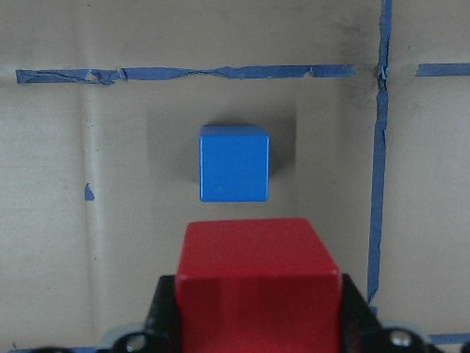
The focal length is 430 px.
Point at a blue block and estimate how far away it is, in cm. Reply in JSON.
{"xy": [233, 151], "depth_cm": 30.3}
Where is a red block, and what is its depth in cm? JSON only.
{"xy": [260, 281], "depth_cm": 12.9}
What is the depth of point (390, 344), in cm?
10.7
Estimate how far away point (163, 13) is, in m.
0.333
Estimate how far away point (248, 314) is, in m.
0.130
